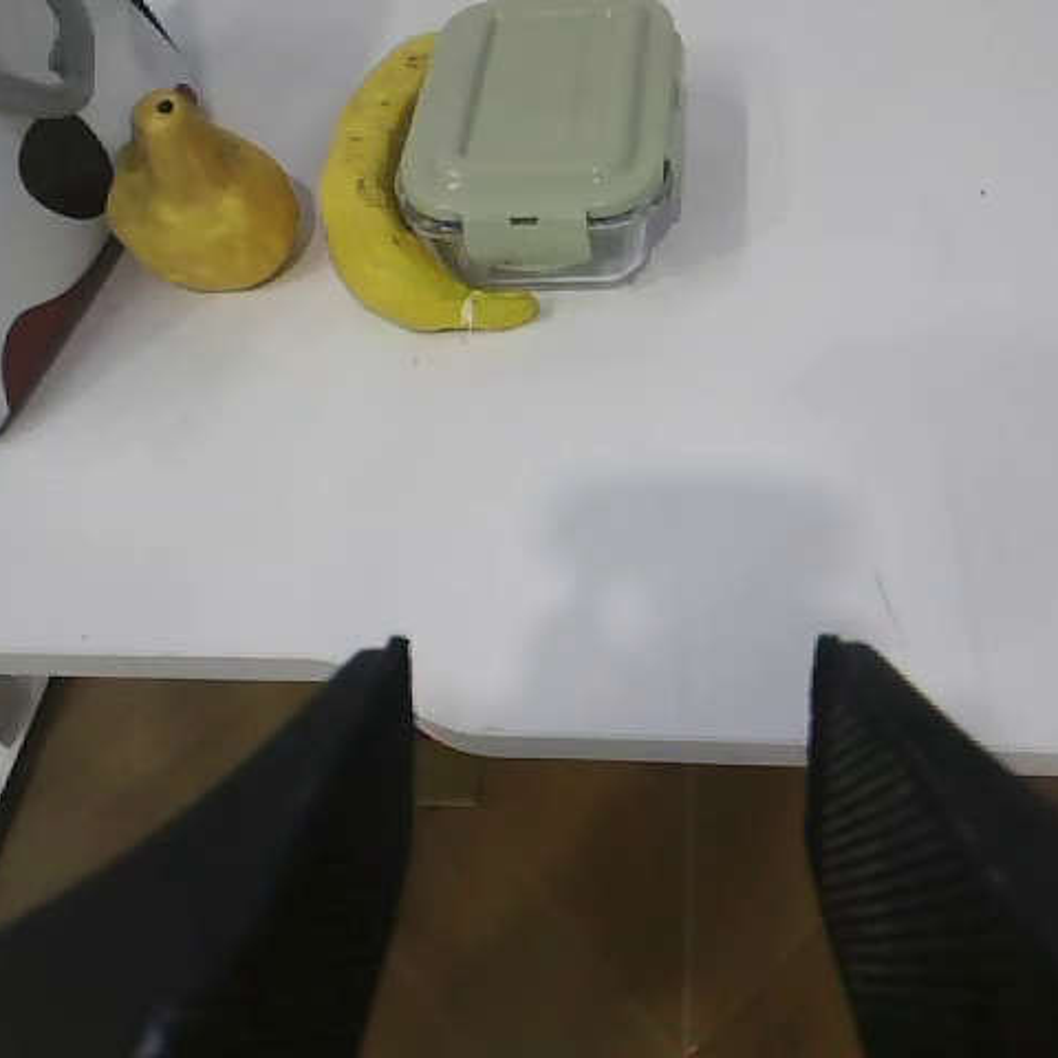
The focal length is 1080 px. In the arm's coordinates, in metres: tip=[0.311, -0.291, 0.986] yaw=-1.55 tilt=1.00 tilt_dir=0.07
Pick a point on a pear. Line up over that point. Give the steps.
Pear: at (203, 199)
Spot straight below the gripper: (658, 997)
Error right in the picture ~ -0.164 m
Error up in the picture ~ 0.284 m
Picture right, in the arm's axes = (cos(yaw), sin(yaw)) = (cos(-1.55), sin(-1.55)) = (0.021, -1.000)
Picture up, in the arm's axes = (-sin(yaw), cos(yaw)) = (1.000, 0.021)
Move = error right * picture right + error up * picture up = -0.164 * (0.021, -1.000) + 0.284 * (1.000, 0.021) = (0.281, 0.170) m
Target = tip + move = (0.311, -0.291) + (0.281, 0.170) = (0.592, -0.121) m
Length of the move = sqrt(0.281**2 + 0.170**2) = 0.328 m
Already lined up (within 0.02 m)? 0.328 >= 0.02, so no
